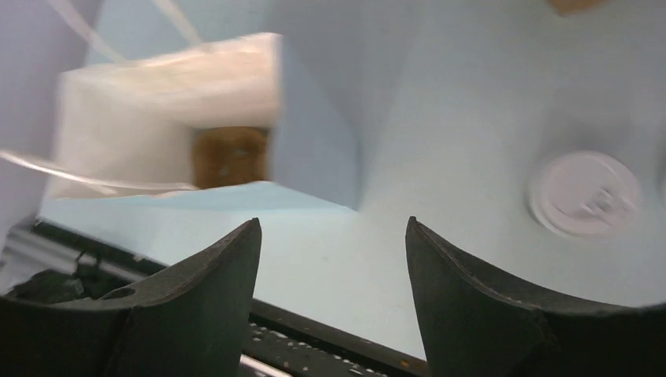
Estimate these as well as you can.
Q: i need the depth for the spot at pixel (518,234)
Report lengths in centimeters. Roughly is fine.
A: Somewhere near 42 cm.
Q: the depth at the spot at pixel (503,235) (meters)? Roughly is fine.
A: Close to 0.42 m.
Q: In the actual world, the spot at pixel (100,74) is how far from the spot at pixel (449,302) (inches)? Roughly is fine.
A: About 14 in, straight-line.
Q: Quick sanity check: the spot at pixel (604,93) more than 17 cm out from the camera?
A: yes
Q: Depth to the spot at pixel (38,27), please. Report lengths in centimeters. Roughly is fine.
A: Depth: 65 cm.
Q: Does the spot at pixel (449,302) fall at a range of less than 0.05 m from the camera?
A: no
